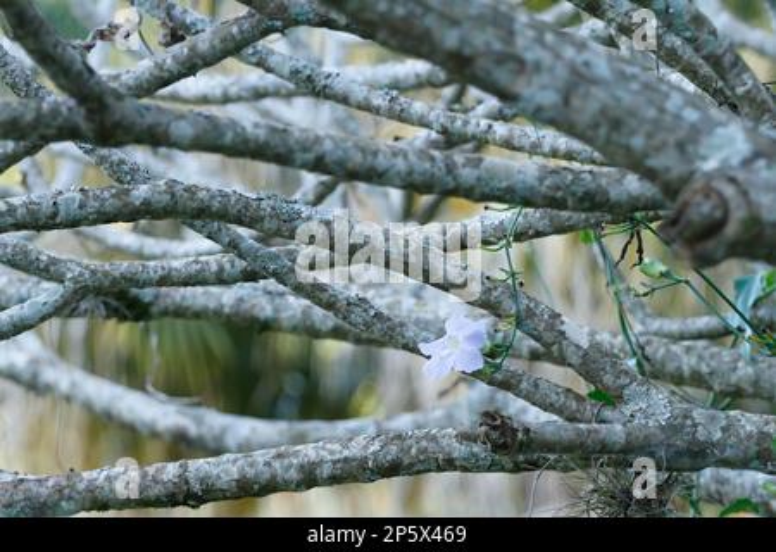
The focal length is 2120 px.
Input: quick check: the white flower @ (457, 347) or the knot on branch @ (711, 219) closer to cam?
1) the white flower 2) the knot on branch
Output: 2)
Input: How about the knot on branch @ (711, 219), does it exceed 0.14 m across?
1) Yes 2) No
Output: 2)
